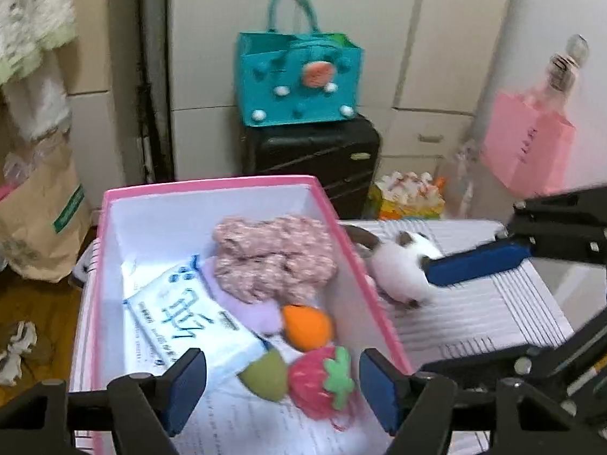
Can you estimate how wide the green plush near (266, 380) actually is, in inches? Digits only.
1.5

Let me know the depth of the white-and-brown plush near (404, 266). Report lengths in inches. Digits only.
15.6

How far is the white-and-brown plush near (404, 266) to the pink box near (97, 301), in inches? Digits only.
11.4

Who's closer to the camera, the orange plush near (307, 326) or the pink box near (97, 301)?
pink box

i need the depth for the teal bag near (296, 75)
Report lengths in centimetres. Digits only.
85.8

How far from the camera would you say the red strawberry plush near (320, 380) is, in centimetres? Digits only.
31.8

